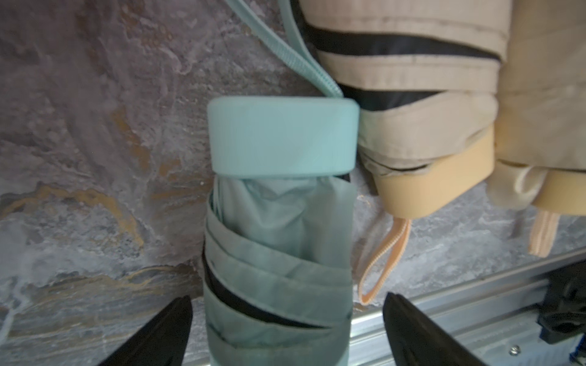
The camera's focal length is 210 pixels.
Query: Tell me the sideways offset of the tan umbrella @ (412, 127) relative to the end effector. Report lengths in inches. Just the number. Positive means left.
Result: -1.6
Query: Please report the distance between the lens and the mint umbrella @ (279, 241). Report lengths in inches. Just the number.
Result: 2.8
Query: My hand camera: how far up or down to the tan umbrella @ (412, 127) from my aim, in inches? Just the number. Positive means up.
Result: +2.9
